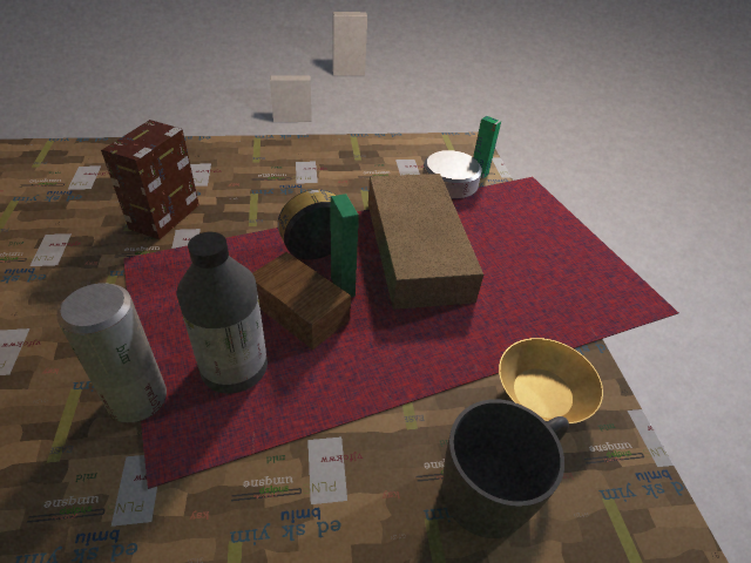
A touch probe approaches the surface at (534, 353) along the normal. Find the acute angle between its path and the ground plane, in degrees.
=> 40°.
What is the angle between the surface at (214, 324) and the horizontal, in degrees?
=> 90°.
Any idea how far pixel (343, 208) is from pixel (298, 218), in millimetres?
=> 81 mm.
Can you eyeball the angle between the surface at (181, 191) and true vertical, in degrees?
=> 0°.
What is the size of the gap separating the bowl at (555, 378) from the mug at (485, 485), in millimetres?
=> 9 mm.
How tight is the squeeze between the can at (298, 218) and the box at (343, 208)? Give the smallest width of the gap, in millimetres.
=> 34 mm.
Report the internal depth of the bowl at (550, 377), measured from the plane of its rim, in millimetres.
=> 25 mm.
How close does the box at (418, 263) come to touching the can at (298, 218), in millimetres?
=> 36 mm.
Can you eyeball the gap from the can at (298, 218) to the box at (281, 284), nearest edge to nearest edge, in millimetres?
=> 16 mm.
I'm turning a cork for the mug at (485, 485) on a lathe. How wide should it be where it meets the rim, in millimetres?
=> 81 mm.
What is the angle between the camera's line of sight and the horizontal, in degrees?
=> 44°.
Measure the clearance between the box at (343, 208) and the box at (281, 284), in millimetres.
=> 16 mm.
